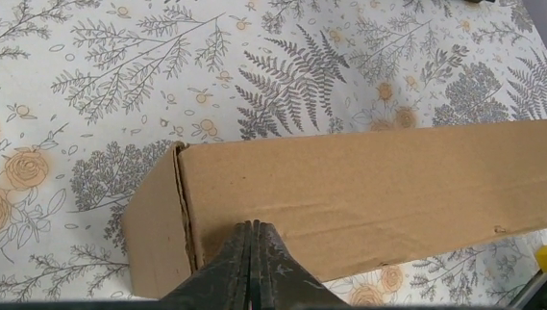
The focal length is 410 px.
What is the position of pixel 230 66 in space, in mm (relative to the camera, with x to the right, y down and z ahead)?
(-40, -80, 382)

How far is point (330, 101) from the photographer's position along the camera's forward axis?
16.65 inches

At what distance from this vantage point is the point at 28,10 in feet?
1.03

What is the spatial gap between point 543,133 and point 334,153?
15.5 cm

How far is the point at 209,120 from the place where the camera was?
1.176 ft

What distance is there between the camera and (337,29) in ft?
1.48

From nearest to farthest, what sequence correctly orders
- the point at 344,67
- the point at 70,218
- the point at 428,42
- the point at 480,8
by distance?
the point at 70,218 → the point at 344,67 → the point at 428,42 → the point at 480,8

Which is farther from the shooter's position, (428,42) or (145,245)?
(428,42)

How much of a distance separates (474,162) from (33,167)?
28.6 cm

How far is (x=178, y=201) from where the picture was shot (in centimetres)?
15.3

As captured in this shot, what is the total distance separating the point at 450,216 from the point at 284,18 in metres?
0.29

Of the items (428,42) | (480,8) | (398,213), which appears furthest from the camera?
(480,8)

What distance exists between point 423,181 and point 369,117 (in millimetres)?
249

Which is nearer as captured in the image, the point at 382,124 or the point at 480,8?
the point at 382,124

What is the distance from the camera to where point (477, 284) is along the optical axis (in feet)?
1.48

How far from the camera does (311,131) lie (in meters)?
0.40

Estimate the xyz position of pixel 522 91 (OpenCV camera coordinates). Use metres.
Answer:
(0.340, -0.085, 0.575)

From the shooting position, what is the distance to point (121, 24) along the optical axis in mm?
346

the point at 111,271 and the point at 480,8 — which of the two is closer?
the point at 111,271

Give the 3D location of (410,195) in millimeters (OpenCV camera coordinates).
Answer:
(64, 19, 193)

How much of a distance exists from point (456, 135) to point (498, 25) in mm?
461

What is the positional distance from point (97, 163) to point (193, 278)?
0.819 feet

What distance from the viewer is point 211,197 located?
154mm
